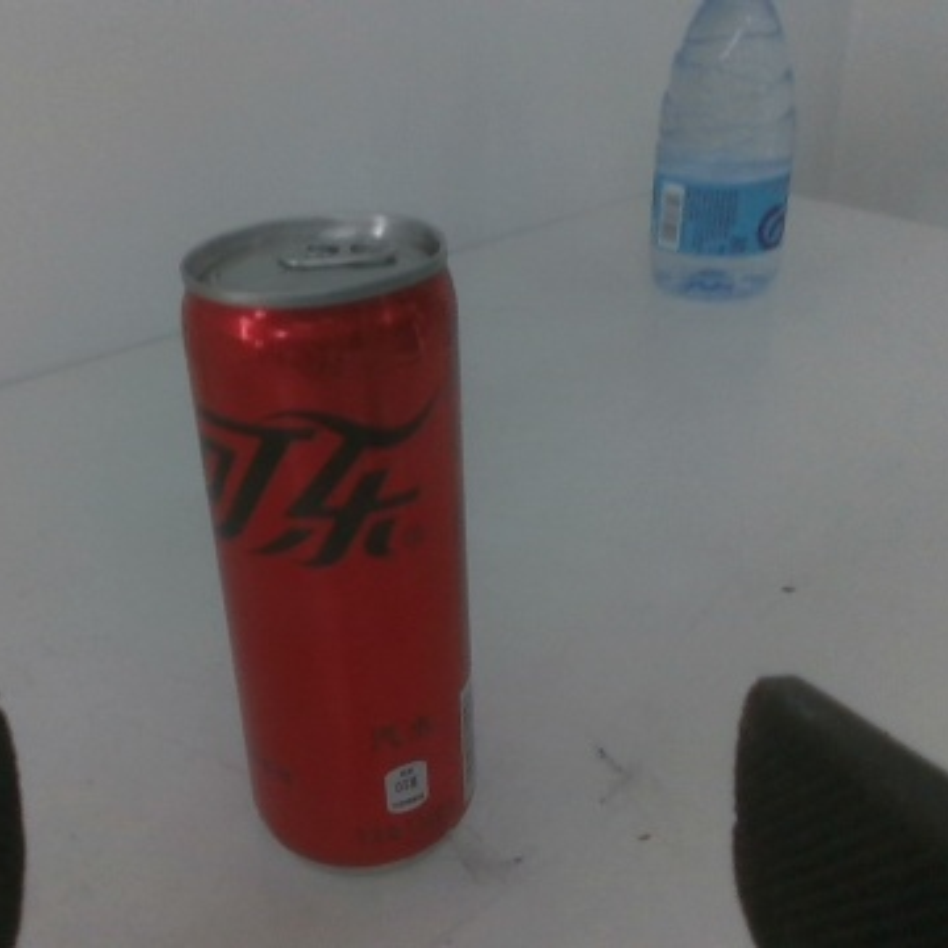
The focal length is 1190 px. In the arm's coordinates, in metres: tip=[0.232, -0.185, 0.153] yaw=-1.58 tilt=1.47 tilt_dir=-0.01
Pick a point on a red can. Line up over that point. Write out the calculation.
Red can: at (322, 364)
Where the gripper would land: below the picture
Gap right in the picture ≈ -0.006 m
Gap up in the picture ≈ 0.109 m
Picture right, in the arm's axes = (cos(yaw), sin(yaw)) = (cos(-1.58), sin(-1.58)) = (-0.009, -1.000)
Picture up, in the arm's axes = (-sin(yaw), cos(yaw)) = (1.000, -0.009)
Move = gap right × picture right + gap up × picture up = -0.006 × (-0.009, -1.000) + 0.109 × (1.000, -0.009) = (0.109, 0.005) m
Goal = tip + move = (0.232, -0.185) + (0.109, 0.005) = (0.341, -0.180) m
Length of the move = √(0.109² + 0.005²) = 0.109 m
Already lined up (within 0.02 m)? 0.109 ≥ 0.02, so no
